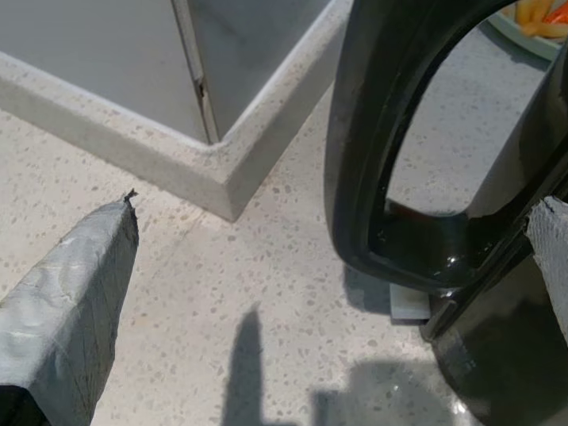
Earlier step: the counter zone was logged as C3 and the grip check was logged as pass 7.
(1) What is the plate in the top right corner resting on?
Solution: The plate is resting on the speckled countertop.
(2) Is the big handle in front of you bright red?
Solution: No, it's black.
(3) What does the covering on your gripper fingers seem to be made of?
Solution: Silvery-grey tape
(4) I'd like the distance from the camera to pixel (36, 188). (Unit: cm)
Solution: 32.2 centimeters
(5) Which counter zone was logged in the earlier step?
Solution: C3
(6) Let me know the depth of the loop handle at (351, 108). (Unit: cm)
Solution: 12.3 centimeters
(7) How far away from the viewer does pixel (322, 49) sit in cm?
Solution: 32.7 centimeters
